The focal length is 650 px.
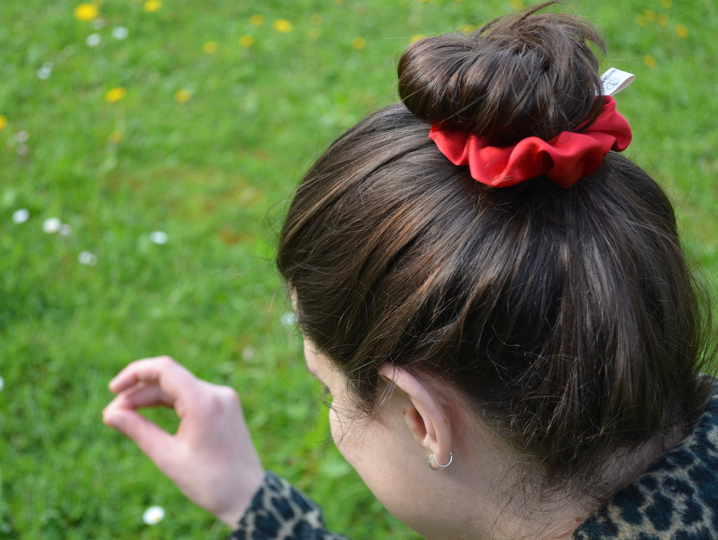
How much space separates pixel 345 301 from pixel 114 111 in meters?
2.58

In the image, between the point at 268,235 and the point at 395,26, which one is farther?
the point at 395,26

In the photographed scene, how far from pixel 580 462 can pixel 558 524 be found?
0.15 m

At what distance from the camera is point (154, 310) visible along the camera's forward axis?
8.03ft

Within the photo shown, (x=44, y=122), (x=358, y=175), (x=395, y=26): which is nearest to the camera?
(x=358, y=175)

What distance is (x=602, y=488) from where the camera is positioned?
1.07m

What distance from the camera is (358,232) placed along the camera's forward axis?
1.05 metres

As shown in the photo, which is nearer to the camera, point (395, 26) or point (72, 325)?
point (72, 325)

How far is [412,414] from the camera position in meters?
1.08

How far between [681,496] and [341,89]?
115 inches

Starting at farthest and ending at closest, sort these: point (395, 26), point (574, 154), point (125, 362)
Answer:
1. point (395, 26)
2. point (125, 362)
3. point (574, 154)

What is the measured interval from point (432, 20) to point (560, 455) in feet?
11.4

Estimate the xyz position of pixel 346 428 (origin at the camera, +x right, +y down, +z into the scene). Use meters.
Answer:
(-0.02, 0.29, 1.21)

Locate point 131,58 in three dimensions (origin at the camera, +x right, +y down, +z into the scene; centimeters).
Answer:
(-122, -113, 352)

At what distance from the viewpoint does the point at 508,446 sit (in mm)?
1044

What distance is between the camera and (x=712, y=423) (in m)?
1.08

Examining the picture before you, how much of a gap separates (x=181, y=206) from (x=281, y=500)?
1.68 metres

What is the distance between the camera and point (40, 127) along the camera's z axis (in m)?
3.07

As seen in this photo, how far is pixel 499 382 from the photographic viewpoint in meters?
1.00

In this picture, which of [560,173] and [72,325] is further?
[72,325]

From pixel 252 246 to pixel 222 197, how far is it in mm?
366

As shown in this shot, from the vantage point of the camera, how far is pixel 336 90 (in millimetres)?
3508

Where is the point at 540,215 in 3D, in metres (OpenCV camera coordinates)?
(0.26, -0.08, 0.95)
